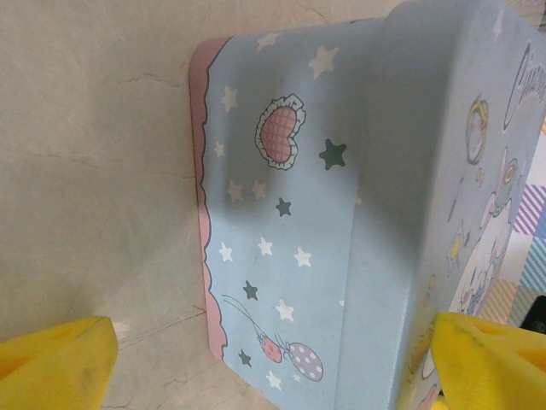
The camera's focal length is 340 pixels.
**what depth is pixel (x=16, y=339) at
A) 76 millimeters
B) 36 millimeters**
A

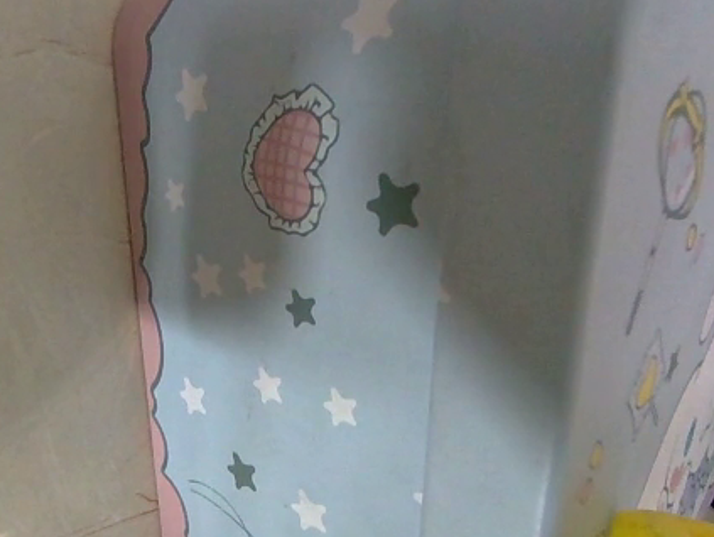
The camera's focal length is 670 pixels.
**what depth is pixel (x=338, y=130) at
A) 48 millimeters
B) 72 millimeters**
B

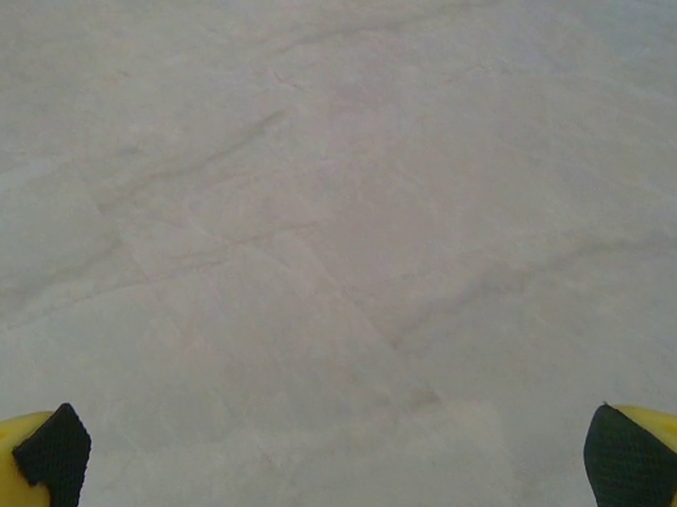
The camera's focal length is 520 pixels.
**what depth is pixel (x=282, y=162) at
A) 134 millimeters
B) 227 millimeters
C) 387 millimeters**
B

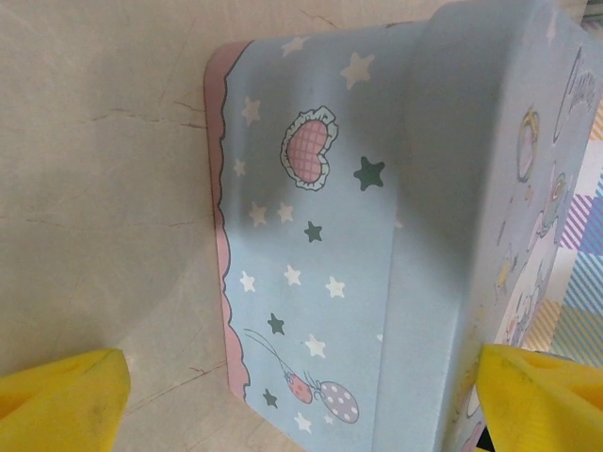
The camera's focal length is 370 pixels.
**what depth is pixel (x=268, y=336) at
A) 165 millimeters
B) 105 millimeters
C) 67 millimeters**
B

